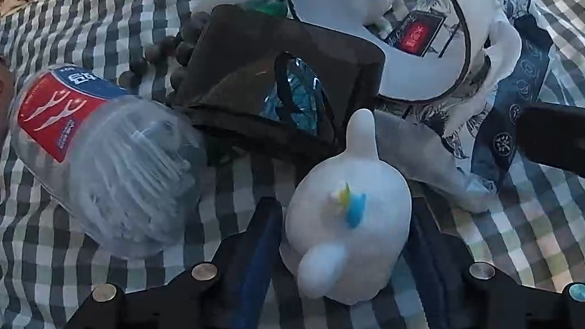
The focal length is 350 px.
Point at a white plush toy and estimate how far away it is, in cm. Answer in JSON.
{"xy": [349, 211], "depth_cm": 8.7}
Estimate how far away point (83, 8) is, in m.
0.22
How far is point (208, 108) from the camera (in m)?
0.12
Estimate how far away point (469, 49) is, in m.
0.10
